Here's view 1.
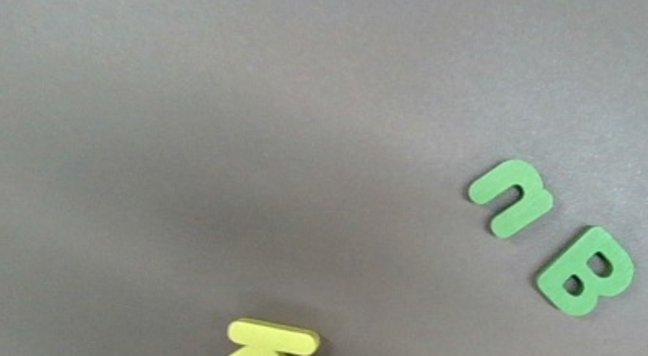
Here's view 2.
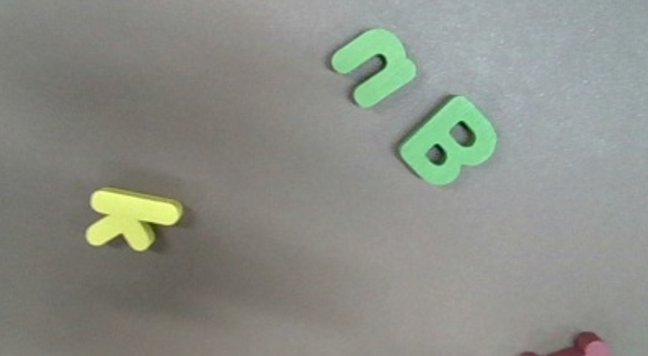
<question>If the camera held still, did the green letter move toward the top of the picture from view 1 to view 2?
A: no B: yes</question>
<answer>B: yes</answer>
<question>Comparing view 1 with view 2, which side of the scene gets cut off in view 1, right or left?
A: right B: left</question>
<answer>A: right</answer>
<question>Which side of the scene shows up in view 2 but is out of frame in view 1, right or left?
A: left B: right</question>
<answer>B: right</answer>
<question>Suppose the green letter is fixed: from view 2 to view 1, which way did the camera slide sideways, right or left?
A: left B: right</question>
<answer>A: left</answer>
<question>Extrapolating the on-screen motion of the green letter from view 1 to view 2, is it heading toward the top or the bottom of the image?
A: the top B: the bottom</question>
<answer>A: the top</answer>
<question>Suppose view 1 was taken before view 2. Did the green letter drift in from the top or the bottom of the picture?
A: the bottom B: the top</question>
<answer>A: the bottom</answer>
